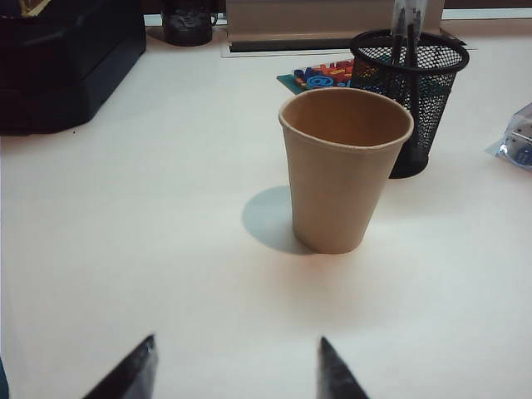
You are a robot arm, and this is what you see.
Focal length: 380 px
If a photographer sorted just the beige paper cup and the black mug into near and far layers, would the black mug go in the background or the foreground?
the background
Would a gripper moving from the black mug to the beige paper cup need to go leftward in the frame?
no
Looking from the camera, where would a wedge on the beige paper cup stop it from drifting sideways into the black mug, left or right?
left
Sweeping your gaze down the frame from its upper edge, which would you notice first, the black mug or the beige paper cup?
the black mug
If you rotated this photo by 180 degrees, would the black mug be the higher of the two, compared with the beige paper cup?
no
